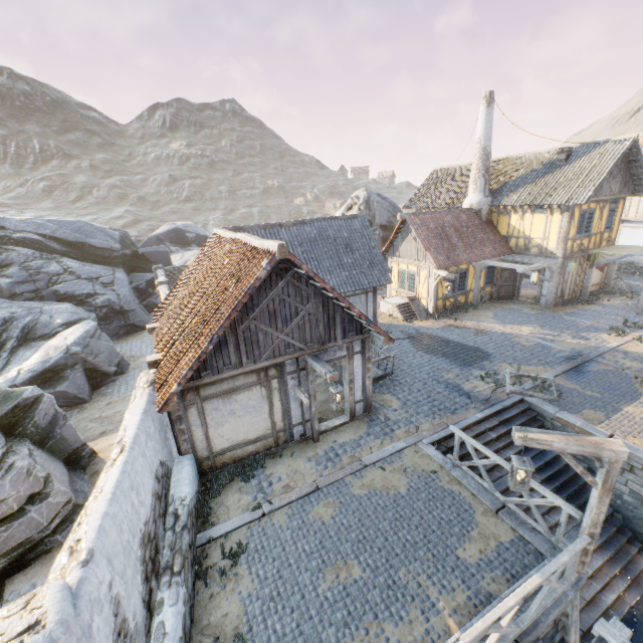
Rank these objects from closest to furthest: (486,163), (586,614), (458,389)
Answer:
(586,614) < (458,389) < (486,163)

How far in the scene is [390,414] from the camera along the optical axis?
10805 mm

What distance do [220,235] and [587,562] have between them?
13.1m

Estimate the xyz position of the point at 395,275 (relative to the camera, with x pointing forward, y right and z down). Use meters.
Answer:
(21.14, 4.86, -3.01)

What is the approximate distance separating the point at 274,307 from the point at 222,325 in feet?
5.00

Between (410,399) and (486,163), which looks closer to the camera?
(410,399)

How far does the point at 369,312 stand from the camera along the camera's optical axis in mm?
16453

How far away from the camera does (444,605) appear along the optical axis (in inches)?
225

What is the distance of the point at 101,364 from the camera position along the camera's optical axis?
45.2ft

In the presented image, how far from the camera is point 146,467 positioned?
20.4 ft

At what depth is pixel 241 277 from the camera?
753 centimetres

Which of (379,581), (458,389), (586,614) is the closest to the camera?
(379,581)

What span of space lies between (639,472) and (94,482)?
14.8m

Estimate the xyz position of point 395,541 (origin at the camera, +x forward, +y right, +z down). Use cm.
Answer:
(683, 157, 466)

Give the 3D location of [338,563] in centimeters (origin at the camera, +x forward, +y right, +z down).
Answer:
(649, 33, 488)

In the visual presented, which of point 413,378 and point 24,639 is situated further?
point 413,378

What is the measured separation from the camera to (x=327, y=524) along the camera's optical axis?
727 centimetres

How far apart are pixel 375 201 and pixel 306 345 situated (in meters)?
20.4

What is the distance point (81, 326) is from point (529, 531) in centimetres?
1749

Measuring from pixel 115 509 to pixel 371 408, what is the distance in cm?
776

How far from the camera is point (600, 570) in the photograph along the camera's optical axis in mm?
8492

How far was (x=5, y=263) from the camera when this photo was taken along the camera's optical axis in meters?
17.7

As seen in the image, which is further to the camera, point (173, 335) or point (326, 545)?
point (173, 335)
